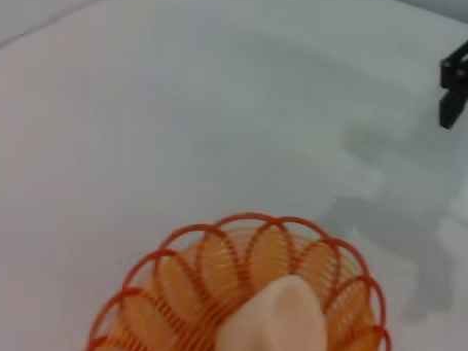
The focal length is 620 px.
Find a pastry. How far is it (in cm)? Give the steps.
Pixel: (274, 321)
Opposite edges: (228, 319), (324, 319)
Apparent size = 324 - 228 = 96 px
True size: about 4.7 cm
Distance from the camera = focal length * true size / apparent size = 620 * 4.7 / 96 = 30.4 cm
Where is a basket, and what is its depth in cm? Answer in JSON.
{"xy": [186, 287], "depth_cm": 33.3}
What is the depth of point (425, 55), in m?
0.73
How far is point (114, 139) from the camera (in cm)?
46.7
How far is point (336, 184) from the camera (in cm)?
48.8
